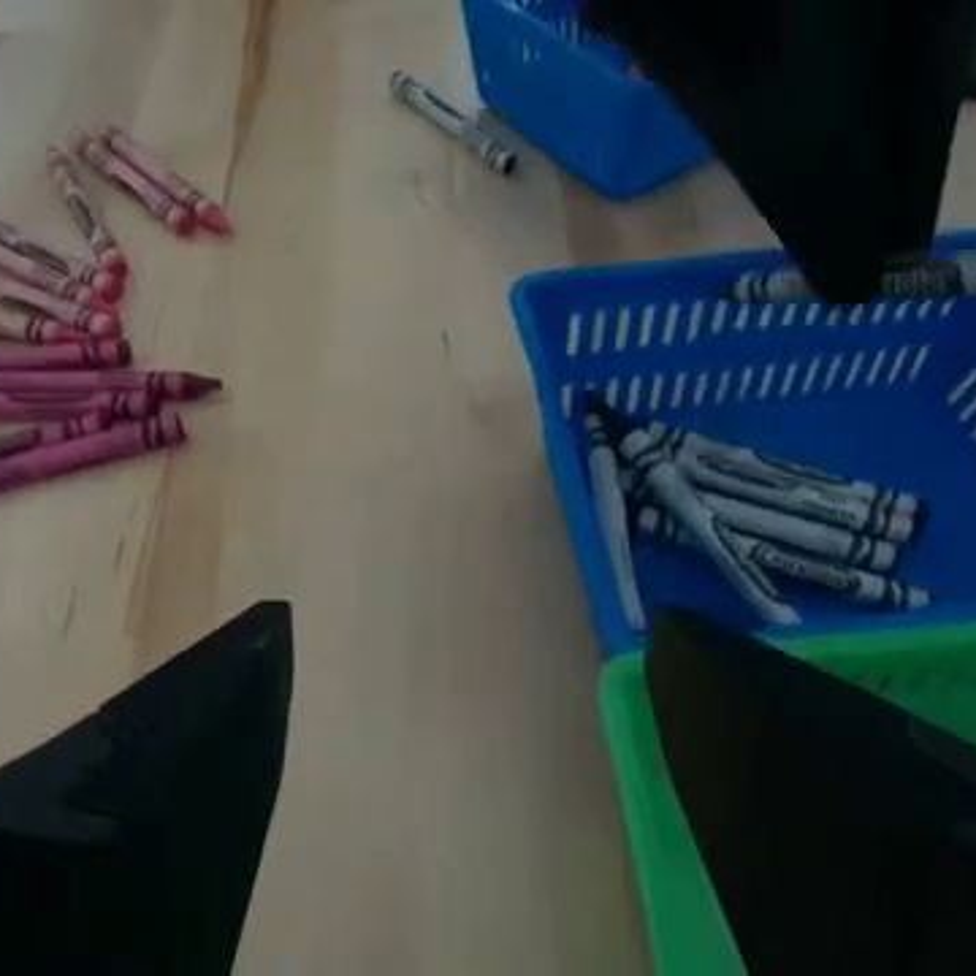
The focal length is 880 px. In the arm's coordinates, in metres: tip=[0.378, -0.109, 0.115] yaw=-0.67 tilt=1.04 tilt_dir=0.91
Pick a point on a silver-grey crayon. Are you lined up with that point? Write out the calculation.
Silver-grey crayon: at (866, 586)
Going straight down, the gripper lands at: (449, 904)
Offset right in the image ≈ 0.113 m
Offset up in the image ≈ 0.074 m
Image right, in the arm's axes = (cos(yaw), sin(yaw)) = (cos(-0.67), sin(-0.67)) = (0.784, -0.621)
Image up, in the arm's axes = (-sin(yaw), cos(yaw)) = (0.621, 0.784)
Move = offset right · image right + offset up · image up = 0.113 · (0.784, -0.621) + 0.074 · (0.621, 0.784) = (0.135, -0.012) m
Goal = tip + move = (0.378, -0.109) + (0.135, -0.012) = (0.513, -0.121) m
Distance to move = √(0.135² + (-0.012)²) = 0.136 m
Lined up (within 0.02 m)? 0.136 ≥ 0.02, so no
